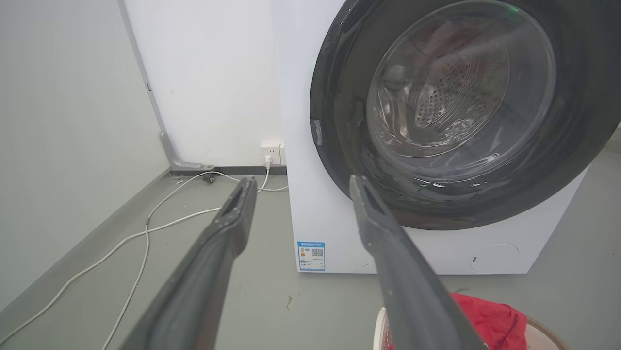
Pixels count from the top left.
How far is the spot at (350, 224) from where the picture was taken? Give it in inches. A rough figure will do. 22 inches.
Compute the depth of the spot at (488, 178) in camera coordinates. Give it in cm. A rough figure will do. 45 centimetres.
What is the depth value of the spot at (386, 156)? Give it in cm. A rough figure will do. 47 centimetres.
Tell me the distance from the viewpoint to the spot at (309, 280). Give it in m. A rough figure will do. 0.68 metres.
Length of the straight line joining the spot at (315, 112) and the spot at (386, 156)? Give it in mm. 173 millimetres.
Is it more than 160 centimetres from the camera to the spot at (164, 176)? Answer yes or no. No.
